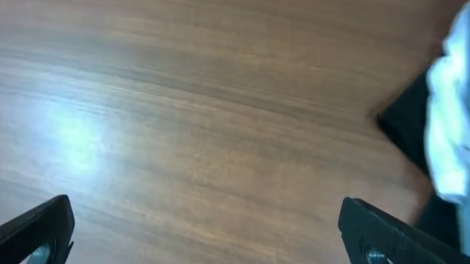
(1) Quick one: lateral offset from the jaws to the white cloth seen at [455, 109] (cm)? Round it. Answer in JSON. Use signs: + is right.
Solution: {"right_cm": 24}
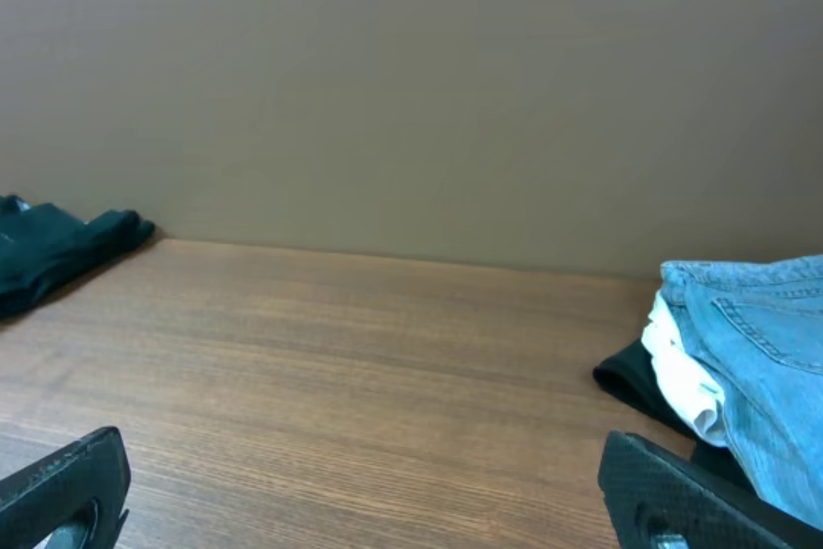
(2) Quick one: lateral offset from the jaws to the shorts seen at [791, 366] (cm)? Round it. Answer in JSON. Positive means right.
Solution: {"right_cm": 31}
